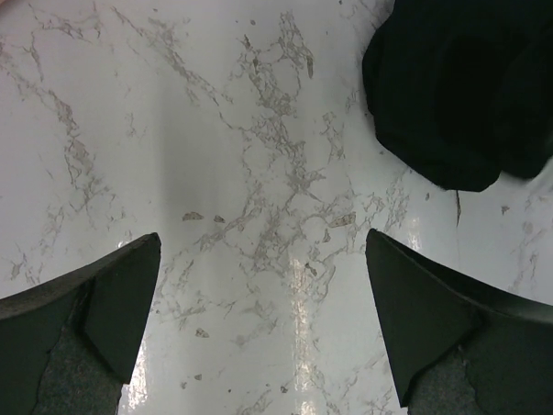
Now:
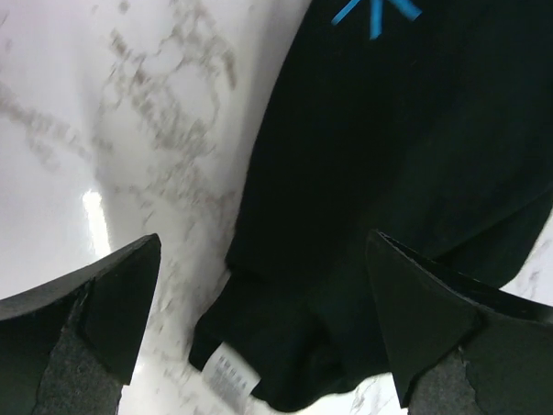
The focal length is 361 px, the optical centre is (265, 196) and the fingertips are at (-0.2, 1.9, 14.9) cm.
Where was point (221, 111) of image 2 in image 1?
[301, 90]
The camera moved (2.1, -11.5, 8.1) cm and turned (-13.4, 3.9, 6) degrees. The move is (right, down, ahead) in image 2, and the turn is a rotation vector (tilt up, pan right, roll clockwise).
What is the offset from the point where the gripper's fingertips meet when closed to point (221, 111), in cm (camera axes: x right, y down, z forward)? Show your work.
Match in image 1: (301, 90)
Lens distortion: small
Without the rotation = (301, 90) rotated by (13.4, -3.9, -6) degrees = (262, -12)
Shift in y = -12 - 111 = -123 px
Pixels from centre = -12 - 196 = -208 px
Depth = (focal length · move down - pixels from centre · move ahead) / shift = (361 · (-11.5) - (-208) · 8.1) / (-123) = (-4151.5 - (-1684.8)) / (-123) = -2466.7 / (-123) = 20.1 cm
Right of the camera = (x - centre x) · depth / focal length = (221 - 265) · 20.1 / 361 = -2.4 cm
Down from the camera = (y - centre y) · depth / focal length = (111 - 196) · 20.1 / 361 = -4.7 cm
Offset = (right, down, depth) - fingertips = (-2.4, -4.7, 20.1) - (-0.2, 1.9, 14.9) = (-2.2, -6.6, 5.2) cm
If I closed now, would that point be between the fingertips? no
